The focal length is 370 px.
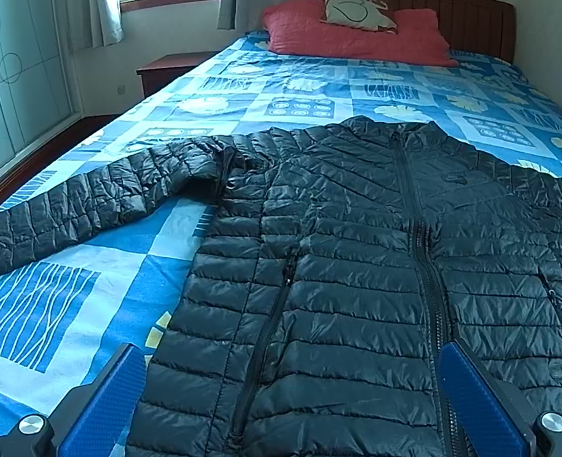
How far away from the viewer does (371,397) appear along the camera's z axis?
0.25m

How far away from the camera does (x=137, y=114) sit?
0.85 metres

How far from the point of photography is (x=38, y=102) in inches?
75.41

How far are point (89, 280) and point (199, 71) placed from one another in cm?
103.9

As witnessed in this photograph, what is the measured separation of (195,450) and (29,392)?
18.3cm

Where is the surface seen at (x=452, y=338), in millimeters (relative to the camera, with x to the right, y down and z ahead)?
(164, 103, 310)

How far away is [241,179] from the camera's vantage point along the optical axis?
51.2cm

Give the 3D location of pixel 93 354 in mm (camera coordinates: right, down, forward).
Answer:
(-181, 119, 303)

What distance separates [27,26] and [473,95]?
8.071 feet

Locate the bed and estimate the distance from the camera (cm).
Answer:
(63,317), 33.8 cm

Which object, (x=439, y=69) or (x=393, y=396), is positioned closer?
(x=393, y=396)

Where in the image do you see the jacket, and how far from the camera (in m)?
[366,323], 0.318 m

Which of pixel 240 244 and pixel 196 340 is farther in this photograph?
pixel 240 244

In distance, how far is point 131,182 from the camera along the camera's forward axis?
524mm

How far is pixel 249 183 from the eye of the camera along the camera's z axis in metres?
0.51

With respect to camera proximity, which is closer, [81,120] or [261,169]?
[261,169]

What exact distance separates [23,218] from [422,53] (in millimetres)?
1536

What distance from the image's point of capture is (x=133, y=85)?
215.3cm

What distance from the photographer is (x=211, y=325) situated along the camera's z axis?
31.9 centimetres
